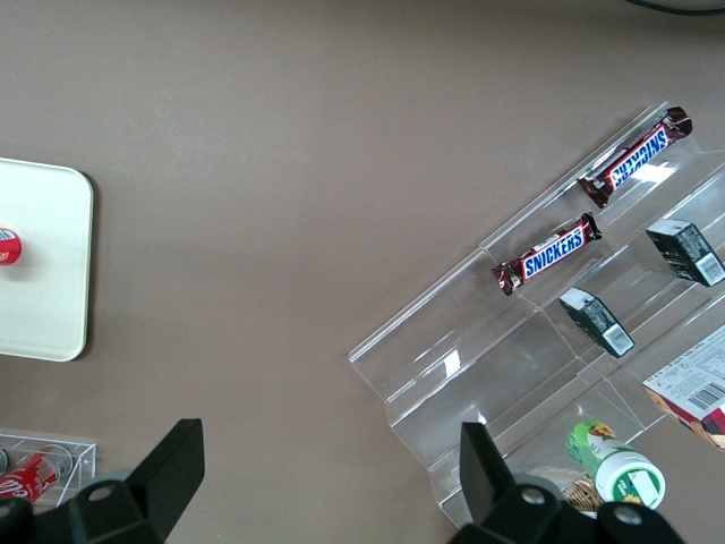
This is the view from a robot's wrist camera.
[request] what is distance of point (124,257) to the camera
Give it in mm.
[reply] 606 mm.
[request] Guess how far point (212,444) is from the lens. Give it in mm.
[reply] 638 mm.
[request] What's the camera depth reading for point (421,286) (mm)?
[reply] 605 mm.
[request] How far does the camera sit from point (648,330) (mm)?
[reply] 601 mm.
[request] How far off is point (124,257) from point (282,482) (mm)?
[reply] 382 mm.
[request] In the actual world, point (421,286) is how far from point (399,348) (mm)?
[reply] 90 mm.
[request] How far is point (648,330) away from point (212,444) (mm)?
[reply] 617 mm.
